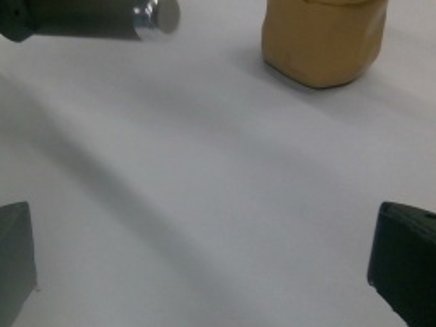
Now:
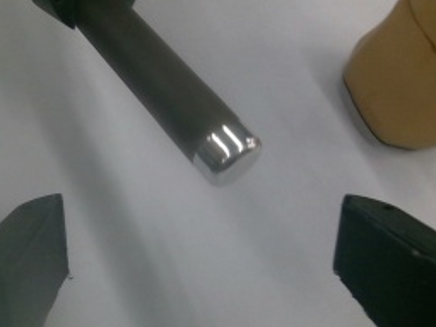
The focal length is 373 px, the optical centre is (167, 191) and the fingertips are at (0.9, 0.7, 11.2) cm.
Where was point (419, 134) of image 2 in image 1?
[340, 66]
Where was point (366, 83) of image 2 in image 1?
[279, 51]
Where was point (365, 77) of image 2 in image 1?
[276, 48]
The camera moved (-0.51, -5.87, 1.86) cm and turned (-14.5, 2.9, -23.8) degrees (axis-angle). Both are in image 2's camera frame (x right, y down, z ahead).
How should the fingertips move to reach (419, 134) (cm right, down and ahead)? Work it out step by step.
Same point in image 1: (340, 66)
Lens distortion: small
With the camera's turn undone = (340, 66) rotated by (14.5, -2.9, 23.8) degrees = (391, 45)
Disparity in y = 45 − 134 = -89 px
Pixels from centre = 45 − 191 = -146 px
Depth = (focal length × move down − pixels from centre × move ahead) ÷ disparity = (373 × (-5.87) − (-146) × 1.86) ÷ (-89) = (-2189.51 − (-271.56)) ÷ (-89) = -1917.95 ÷ (-89) = 21.6 cm
Right of the camera ≈ 14.8 cm
Down from the camera ≈ -3.3 cm
From the fingertips = (right, down, depth) − fingertips = (14.8, -3.3, 21.6) − (0.9, 0.7, 11.2) = (13.9, -4.0, 10.4) cm
Would closing now pinch that exact spot? no
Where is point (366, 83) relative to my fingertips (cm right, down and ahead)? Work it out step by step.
Same point in image 1: (279, 51)
Lens distortion: small
With the camera's turn undone = (279, 51) rotated by (14.5, -2.9, 23.8) degrees = (343, -1)
Disparity in y = -1 − 83 = -84 px
Pixels from centre = -1 − 191 = -192 px
Depth = (focal length × move down − pixels from centre × move ahead) ÷ disparity = (373 × (-5.87) − (-192) × 1.86) ÷ (-84) = (-2189.51 − (-357.12)) ÷ (-84) = -1832.39 ÷ (-84) = 21.8 cm
Right of the camera ≈ 11.8 cm
Down from the camera ≈ -6.4 cm
From the fingertips = (right, down, depth) − fingertips = (11.8, -6.4, 21.8) − (0.9, 0.7, 11.2) = (10.9, -7.1, 10.6) cm
Would closing now pinch that exact spot? no
